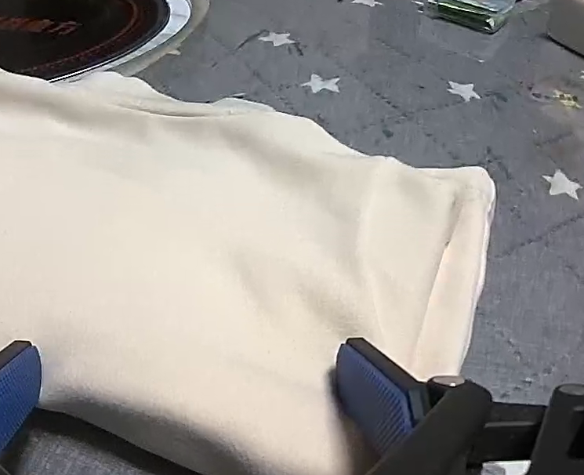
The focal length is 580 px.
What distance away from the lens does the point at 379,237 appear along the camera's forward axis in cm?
18.0

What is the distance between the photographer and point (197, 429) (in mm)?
131

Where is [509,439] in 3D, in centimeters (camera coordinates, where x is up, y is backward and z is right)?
(-3.2, -8.6, 3.6)

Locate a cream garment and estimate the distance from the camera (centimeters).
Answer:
[125,233], 17.7 centimeters

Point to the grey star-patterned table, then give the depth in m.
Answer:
[580,155], 0.298 m

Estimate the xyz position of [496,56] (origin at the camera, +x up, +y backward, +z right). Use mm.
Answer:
(127, -390, 152)

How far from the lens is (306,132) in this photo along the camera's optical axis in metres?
0.24

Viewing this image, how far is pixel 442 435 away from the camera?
0.264 ft

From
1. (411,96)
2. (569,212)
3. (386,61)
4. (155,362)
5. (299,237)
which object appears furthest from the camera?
(386,61)

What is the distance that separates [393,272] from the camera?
0.17 metres

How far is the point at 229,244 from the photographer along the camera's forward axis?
7.01 inches

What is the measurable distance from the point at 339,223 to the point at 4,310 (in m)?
0.10

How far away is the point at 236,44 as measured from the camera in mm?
366

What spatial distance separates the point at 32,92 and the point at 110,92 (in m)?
0.04

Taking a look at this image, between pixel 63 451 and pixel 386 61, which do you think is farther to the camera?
pixel 386 61

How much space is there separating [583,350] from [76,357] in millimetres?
175

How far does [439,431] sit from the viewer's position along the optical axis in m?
0.08

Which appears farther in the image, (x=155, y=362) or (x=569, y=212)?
(x=569, y=212)

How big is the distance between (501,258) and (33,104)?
0.22 meters
